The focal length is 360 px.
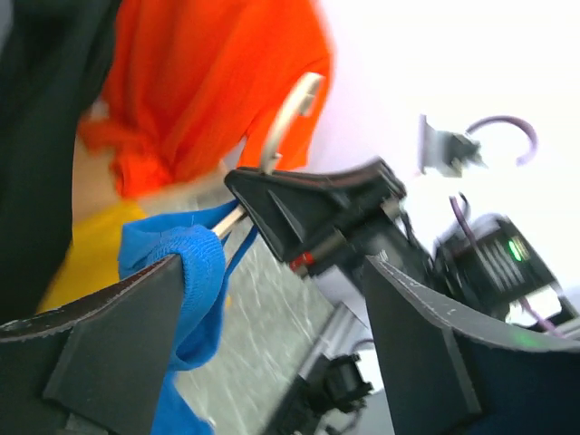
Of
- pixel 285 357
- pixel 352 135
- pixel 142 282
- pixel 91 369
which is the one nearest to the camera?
pixel 91 369

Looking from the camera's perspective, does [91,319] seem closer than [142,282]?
Yes

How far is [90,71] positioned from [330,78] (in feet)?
1.053

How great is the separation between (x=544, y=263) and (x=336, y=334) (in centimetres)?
64.5

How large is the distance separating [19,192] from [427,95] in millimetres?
639

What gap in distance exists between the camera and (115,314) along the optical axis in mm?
89

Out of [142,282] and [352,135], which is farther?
[352,135]

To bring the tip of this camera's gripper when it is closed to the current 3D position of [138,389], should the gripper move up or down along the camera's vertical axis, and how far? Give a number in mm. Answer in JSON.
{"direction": "down", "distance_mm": 32}

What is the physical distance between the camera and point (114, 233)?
2.019 feet

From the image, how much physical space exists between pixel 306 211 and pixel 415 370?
0.181 meters

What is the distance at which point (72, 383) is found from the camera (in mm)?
72

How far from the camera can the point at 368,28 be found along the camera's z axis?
0.666 metres

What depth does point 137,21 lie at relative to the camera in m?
0.534

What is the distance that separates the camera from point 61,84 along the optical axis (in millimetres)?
258

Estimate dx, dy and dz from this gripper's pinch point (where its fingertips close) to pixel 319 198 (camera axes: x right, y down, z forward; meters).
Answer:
(0.028, -0.033, 0.109)

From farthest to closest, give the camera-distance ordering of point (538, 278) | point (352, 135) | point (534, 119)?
1. point (352, 135)
2. point (534, 119)
3. point (538, 278)

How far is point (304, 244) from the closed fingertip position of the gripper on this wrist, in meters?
0.113

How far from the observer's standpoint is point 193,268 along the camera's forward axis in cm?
15.4

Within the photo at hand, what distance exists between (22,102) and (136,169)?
1.469ft

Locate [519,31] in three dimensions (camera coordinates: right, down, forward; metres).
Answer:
(0.367, -0.299, 0.557)

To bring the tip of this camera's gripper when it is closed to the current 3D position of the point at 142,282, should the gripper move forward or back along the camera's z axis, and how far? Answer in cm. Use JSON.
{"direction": "back", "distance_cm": 4.1}

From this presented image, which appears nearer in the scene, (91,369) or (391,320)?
(91,369)

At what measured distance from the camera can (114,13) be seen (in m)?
0.278

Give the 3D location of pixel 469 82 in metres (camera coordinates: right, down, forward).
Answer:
(0.315, -0.238, 0.611)

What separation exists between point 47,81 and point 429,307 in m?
0.302

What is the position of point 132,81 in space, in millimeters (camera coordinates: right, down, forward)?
(-273, -242, 615)

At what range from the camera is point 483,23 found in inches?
22.60
